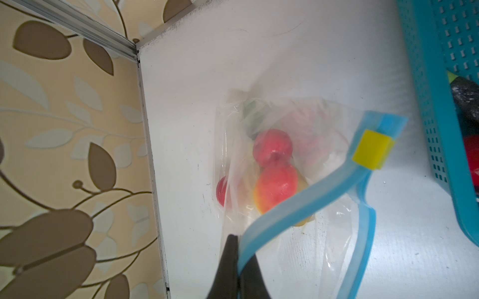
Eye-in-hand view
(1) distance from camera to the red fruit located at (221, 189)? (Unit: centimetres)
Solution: 33.9cm.
